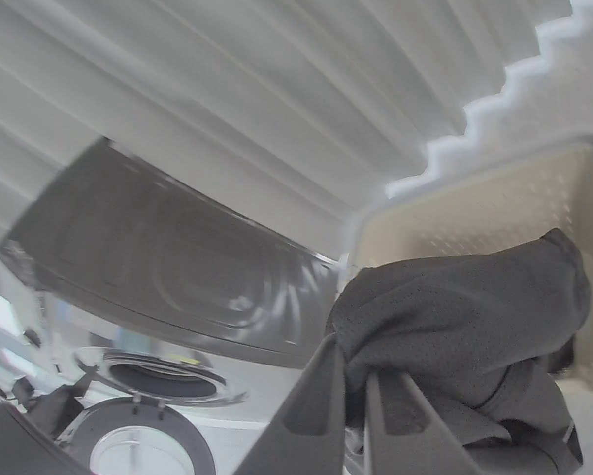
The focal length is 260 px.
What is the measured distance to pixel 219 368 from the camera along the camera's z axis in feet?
1.65

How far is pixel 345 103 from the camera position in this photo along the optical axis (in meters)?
0.58

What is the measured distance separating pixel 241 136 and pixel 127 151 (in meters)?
0.30

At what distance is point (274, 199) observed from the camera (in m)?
0.78

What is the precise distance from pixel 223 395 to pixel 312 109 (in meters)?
0.84

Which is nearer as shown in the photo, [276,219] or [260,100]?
[260,100]

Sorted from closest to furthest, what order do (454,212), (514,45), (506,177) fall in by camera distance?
1. (506,177)
2. (454,212)
3. (514,45)

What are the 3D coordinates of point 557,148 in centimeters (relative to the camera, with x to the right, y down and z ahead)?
(28.1, -9.1, 17.6)

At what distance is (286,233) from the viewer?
802mm

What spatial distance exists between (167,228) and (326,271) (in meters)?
0.49

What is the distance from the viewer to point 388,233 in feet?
1.35

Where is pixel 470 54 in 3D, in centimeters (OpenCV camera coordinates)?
(46.1, -50.1, 48.4)

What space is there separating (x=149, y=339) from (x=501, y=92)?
1084 mm

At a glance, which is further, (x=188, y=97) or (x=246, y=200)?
(x=246, y=200)

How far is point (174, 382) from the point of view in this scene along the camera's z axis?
72.9 centimetres

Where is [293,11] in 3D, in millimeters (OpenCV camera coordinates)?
(-32, -489, 436)

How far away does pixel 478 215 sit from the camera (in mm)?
330

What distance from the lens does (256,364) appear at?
0.50m

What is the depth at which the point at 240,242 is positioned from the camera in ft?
2.19

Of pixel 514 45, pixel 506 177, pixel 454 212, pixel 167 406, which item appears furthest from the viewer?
pixel 167 406

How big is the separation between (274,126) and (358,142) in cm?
25.7

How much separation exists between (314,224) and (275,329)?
39.1 centimetres
